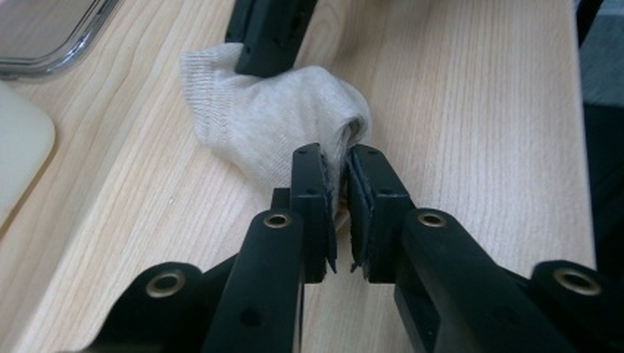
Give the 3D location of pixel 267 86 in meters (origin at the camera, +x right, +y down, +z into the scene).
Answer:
(-0.016, -0.033, 0.117)

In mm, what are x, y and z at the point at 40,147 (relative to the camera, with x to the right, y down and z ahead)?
(-141, -15, 165)

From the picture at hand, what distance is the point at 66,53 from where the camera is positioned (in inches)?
8.01

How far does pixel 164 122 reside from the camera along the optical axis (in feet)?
0.545

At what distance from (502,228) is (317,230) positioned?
7.4cm

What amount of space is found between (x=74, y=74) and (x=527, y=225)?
25.7 centimetres

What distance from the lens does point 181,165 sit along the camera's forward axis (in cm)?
15.2

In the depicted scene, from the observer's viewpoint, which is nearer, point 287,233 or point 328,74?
point 287,233

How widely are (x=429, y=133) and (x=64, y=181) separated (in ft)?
0.591

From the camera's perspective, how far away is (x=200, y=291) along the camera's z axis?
0.194ft

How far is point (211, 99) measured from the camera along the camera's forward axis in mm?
117

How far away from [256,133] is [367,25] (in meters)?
0.099

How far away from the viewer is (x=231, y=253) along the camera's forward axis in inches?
5.01

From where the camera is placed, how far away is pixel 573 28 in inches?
5.47

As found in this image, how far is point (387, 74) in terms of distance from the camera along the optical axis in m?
0.149

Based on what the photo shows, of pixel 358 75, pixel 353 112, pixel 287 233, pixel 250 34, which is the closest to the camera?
pixel 287 233

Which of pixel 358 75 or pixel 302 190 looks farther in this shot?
pixel 358 75
